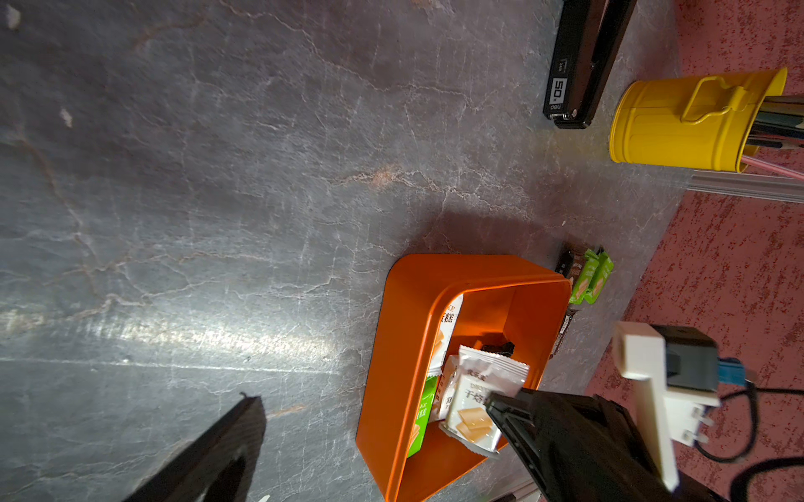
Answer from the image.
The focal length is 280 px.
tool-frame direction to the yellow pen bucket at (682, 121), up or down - up
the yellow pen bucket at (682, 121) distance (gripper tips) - 38.6 centimeters
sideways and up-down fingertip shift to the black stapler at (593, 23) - right: 15.7 centimeters, up: 13.8 centimeters
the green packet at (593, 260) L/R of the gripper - right
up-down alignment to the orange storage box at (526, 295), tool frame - down: 9.9 centimeters
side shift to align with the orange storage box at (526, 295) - right: 14.3 centimeters
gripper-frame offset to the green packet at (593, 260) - right: 28.2 centimeters, down: 11.1 centimeters, forward: 29.7 centimeters
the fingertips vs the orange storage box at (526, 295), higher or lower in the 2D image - lower
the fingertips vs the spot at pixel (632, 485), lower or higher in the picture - higher
